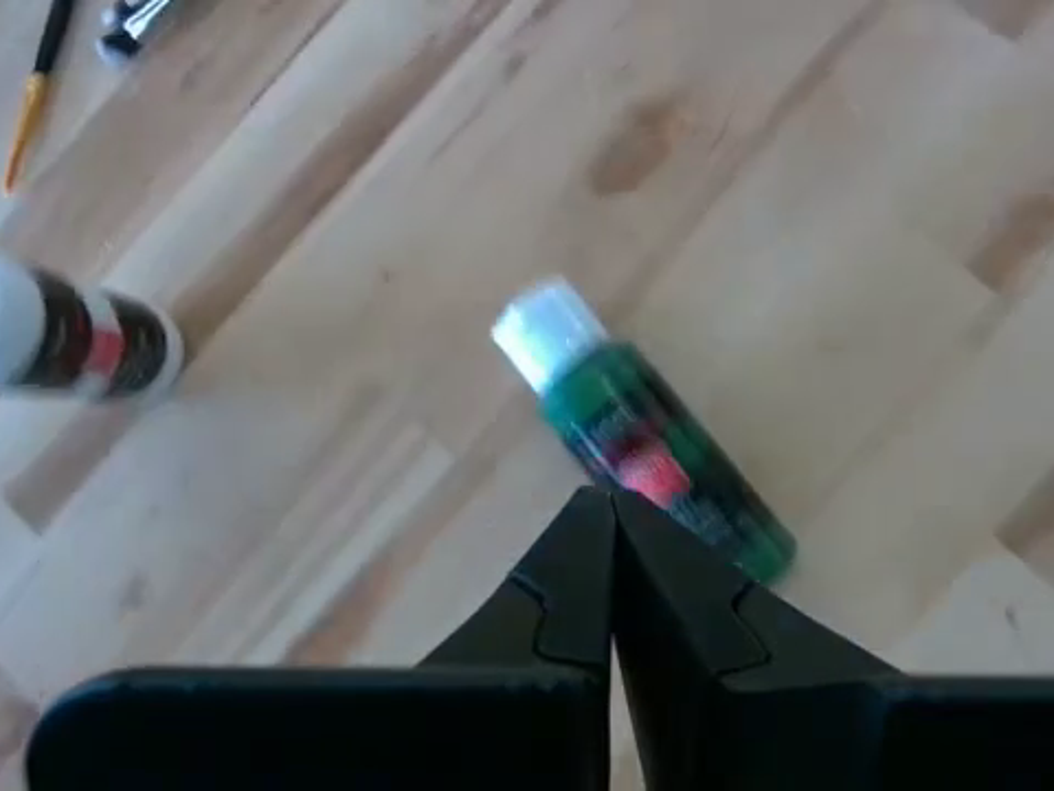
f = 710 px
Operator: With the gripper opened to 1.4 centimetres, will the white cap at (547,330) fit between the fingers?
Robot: No
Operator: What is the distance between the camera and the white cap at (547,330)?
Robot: 19.5 centimetres
